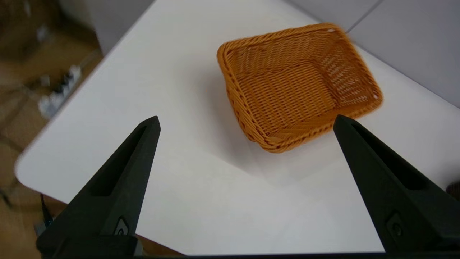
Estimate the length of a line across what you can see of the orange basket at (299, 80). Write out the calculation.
Real size ≈ 19.4 cm
Opposite edges: (274, 32), (322, 133)
Size in pixels = sqrt((322 - 274)^2 + (133 - 32)^2) = 112 px
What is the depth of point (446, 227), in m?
0.063
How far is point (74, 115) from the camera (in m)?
0.348
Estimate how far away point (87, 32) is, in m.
1.169
